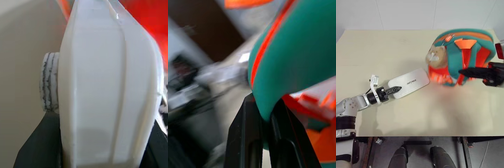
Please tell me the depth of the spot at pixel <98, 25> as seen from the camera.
approx. 64 mm

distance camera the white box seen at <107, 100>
approx. 55 mm

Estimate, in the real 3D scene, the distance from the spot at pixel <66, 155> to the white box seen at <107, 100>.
approx. 23 mm

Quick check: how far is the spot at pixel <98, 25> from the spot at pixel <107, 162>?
approx. 44 mm

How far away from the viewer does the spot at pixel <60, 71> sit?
approx. 61 mm

